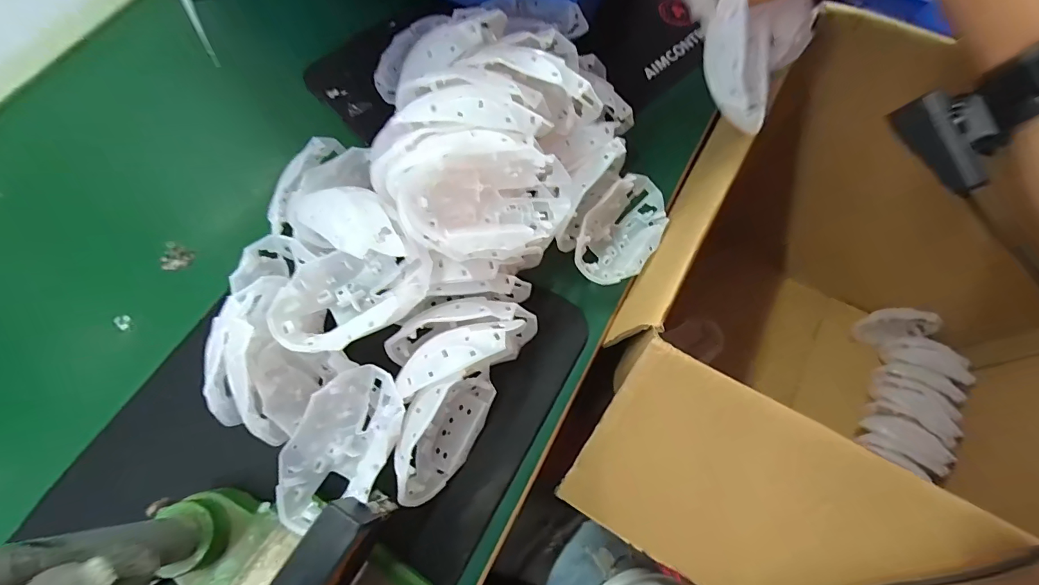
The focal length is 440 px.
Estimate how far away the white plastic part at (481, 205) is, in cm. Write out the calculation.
Edge pixels: (391, 195), (571, 196)
Real size ≈ 12.5 cm
Size in pixels = √((571 - 391)² + (196 - 195)²) = 180 px
Depth = focal length × real size / size in pixels = 440 × 12.5 / 180 = 30.6 cm
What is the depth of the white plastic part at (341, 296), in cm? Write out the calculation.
Edge pixels: (271, 333), (427, 254)
Real size ≈ 13.0 cm
Size in pixels = √((427 - 271)² + (333 - 254)²) = 175 px
Depth = focal length × real size / size in pixels = 440 × 13.0 / 175 = 32.7 cm
